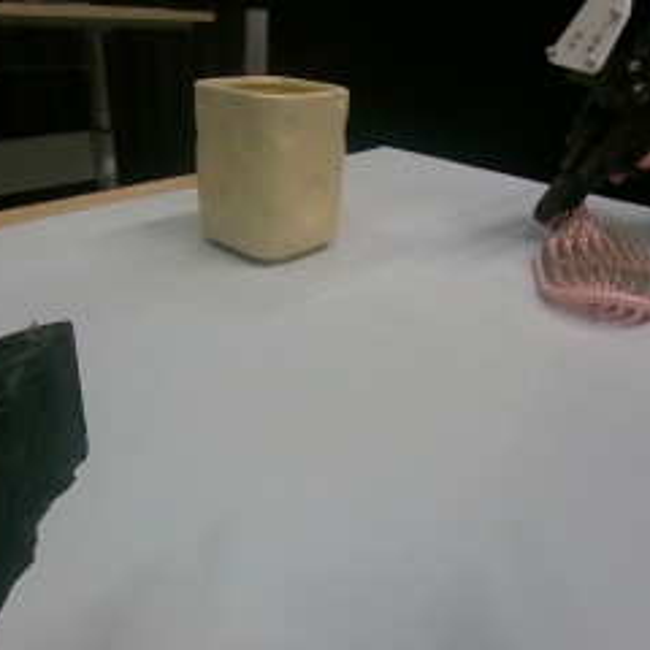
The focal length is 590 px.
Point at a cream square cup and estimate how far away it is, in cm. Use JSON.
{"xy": [272, 117], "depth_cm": 35.1}
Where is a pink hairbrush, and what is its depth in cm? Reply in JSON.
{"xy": [602, 277], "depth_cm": 35.6}
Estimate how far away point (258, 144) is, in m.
0.360
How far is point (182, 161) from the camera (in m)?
2.593
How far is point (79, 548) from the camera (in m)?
0.190
